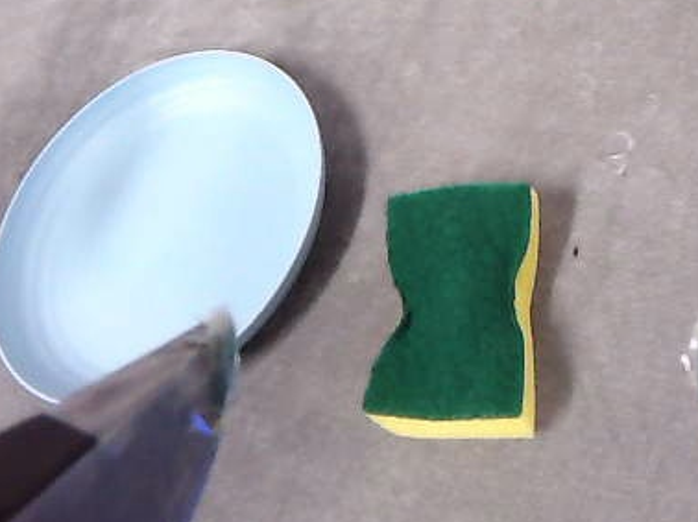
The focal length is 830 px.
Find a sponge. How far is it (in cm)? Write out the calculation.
Position in the image: (457, 367)
Endpoints: (449, 438), (454, 187)
Size in pixels = √((454 − 449)² + (438 − 187)²) = 251 px
Physical size ≈ 10.3 cm
Depth = focal length × physical size ÷ size in pixels = 830 × 10.3 ÷ 251 = 34.1 cm
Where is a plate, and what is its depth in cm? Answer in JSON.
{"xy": [168, 205], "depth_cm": 45.4}
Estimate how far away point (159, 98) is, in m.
0.49
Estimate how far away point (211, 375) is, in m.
0.12
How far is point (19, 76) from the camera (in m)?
0.57
